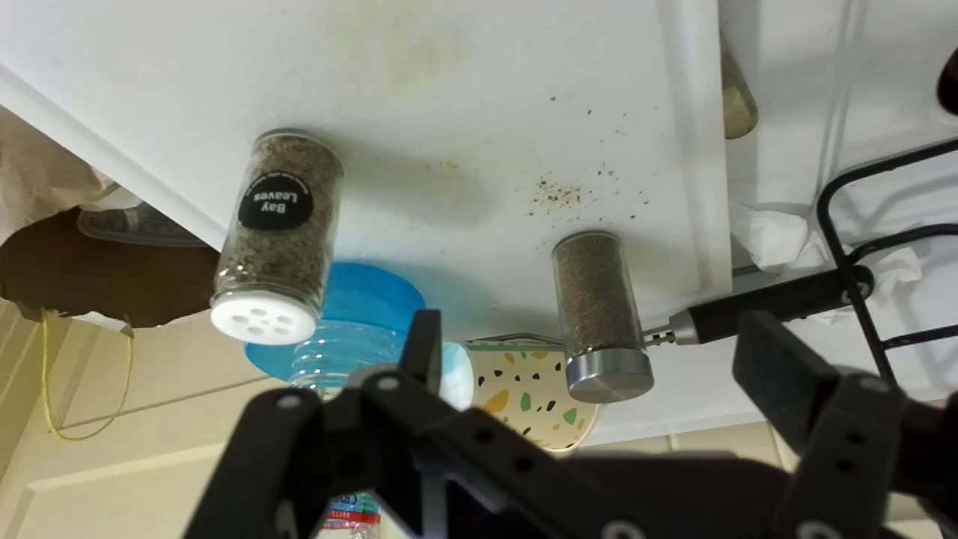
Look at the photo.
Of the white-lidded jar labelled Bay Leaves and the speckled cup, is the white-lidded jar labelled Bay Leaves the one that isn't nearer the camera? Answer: no
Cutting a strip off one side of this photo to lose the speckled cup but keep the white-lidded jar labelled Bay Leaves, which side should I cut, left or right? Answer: right
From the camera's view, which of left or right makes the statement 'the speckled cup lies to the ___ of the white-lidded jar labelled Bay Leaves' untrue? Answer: left
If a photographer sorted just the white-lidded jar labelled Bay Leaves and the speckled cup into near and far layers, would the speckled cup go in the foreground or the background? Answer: the background
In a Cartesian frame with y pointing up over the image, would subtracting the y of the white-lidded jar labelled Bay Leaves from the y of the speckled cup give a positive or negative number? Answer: negative
